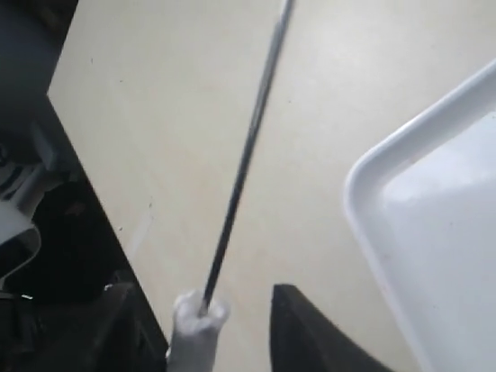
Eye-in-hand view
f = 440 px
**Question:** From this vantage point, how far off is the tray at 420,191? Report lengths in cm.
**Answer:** 25.2

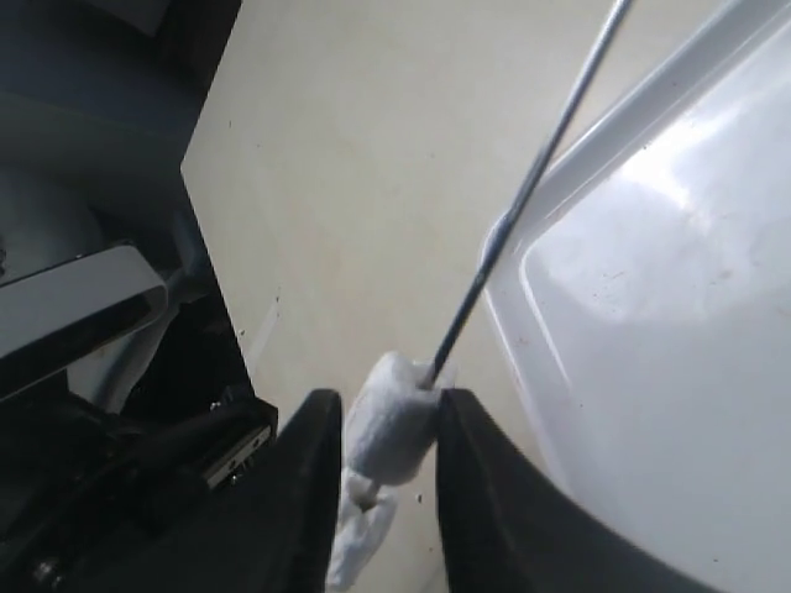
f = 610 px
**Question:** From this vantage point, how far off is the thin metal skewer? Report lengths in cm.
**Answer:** 26.2

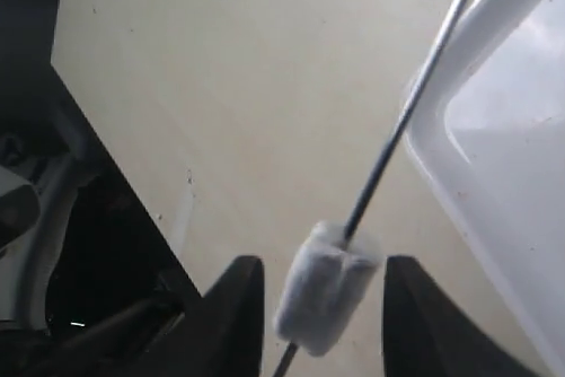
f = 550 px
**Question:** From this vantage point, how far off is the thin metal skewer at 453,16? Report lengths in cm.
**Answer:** 25.5

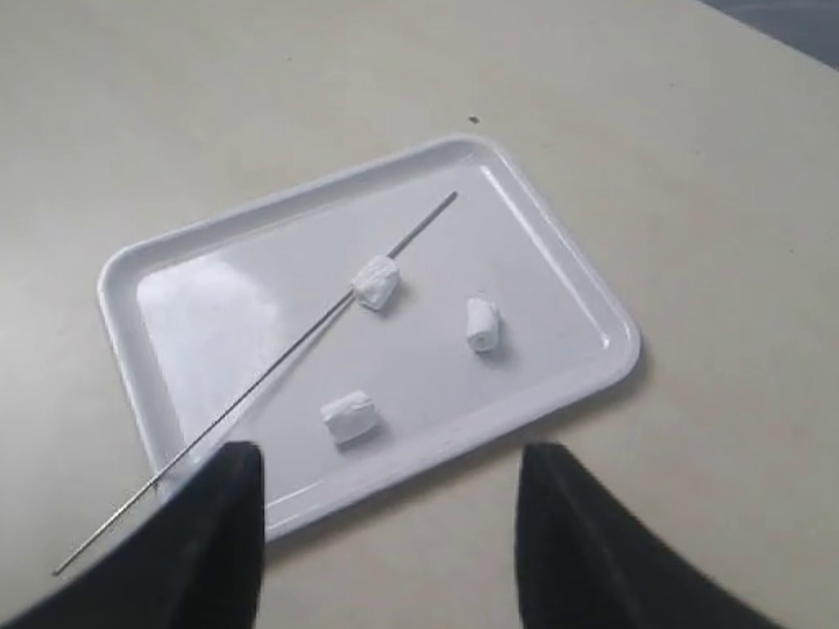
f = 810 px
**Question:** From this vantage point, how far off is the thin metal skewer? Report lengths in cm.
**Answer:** 47.2

